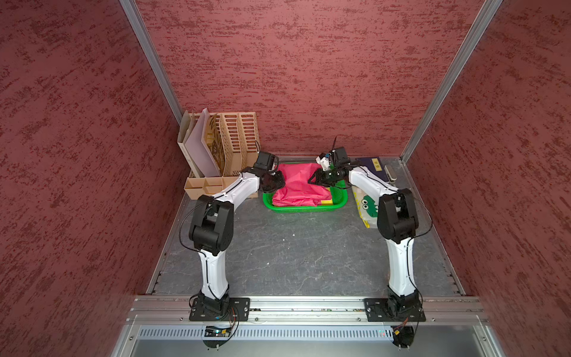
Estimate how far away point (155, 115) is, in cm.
88.8
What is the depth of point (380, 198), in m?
0.59
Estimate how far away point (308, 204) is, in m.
0.92
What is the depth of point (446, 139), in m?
0.94
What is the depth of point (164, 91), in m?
0.93
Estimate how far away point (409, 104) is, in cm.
101.4
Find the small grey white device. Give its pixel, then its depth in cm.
(389, 169), 113.3 cm
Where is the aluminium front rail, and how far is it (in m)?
(467, 310), 0.769 m
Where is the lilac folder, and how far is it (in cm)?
(195, 145), 94.7 cm
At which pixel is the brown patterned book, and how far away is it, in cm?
(213, 139), 102.7 cm
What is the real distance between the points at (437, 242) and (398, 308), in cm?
44.5
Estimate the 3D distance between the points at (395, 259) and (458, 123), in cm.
64.6
